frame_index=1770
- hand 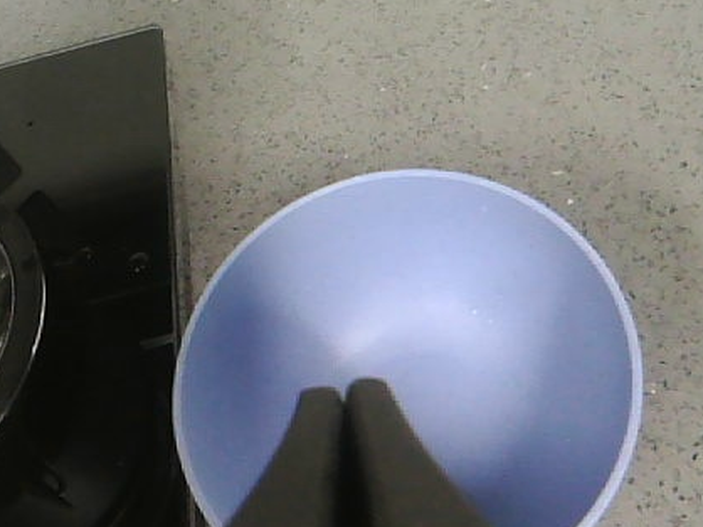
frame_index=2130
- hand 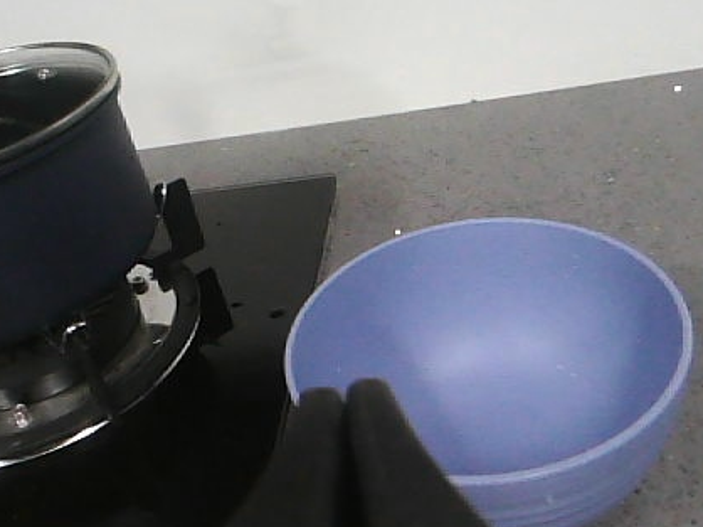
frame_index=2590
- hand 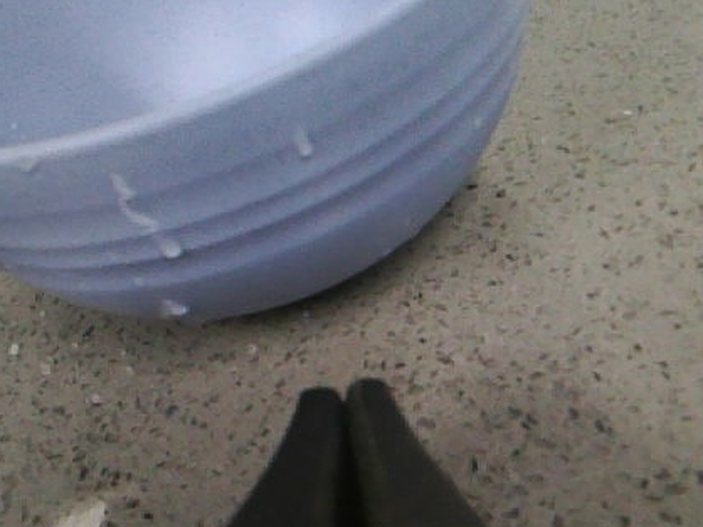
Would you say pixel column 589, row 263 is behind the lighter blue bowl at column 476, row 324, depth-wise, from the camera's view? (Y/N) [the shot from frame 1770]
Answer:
N.
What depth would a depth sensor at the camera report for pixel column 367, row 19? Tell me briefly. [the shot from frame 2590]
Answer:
It's roughly 12.0 centimetres from the lens.
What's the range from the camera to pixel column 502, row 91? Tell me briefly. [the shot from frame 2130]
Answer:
Maybe 66.8 centimetres.
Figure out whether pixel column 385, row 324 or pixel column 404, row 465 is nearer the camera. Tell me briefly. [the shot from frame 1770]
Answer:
Pixel column 404, row 465 sits closer.
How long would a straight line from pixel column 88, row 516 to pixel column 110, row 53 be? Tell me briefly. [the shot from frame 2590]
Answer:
They're about 13.3 centimetres apart.
